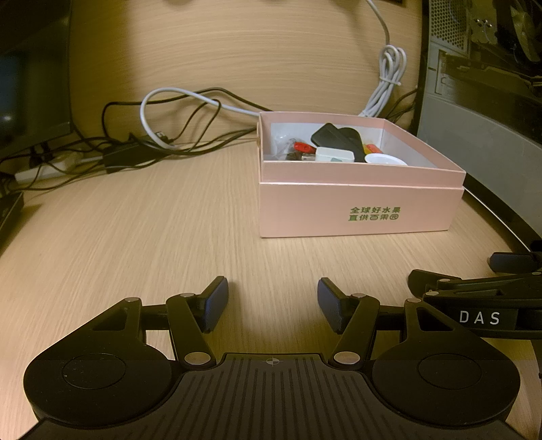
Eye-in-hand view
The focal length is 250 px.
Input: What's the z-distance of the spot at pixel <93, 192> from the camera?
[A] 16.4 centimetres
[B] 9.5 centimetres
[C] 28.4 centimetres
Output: C
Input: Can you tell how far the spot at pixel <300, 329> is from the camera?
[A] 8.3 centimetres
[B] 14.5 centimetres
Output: B
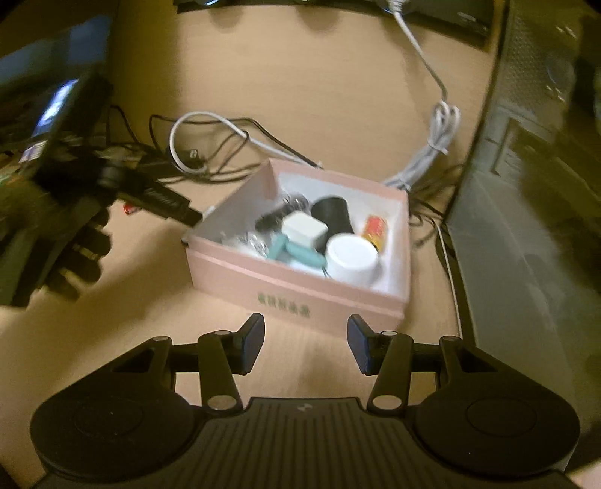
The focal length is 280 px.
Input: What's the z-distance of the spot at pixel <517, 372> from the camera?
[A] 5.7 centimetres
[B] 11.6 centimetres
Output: A
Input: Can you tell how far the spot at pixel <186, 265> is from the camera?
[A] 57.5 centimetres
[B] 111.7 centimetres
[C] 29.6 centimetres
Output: C
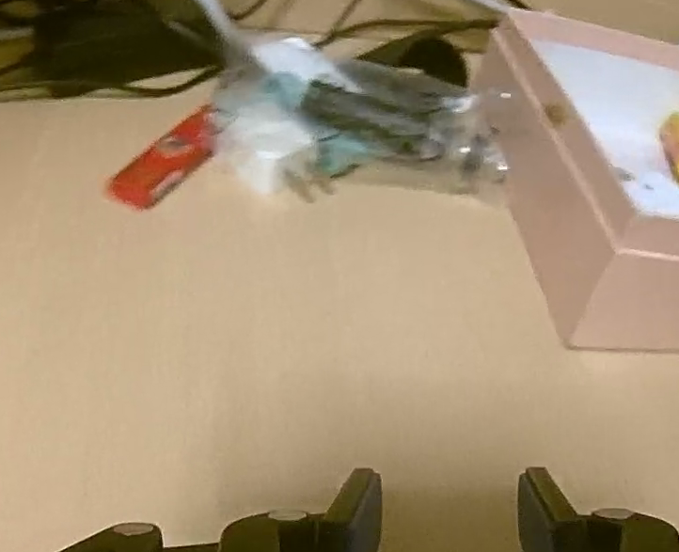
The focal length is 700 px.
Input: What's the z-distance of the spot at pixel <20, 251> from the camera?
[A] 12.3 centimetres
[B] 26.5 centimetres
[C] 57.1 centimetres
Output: B
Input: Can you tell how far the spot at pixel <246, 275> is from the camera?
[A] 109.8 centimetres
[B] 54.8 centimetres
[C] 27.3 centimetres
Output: C
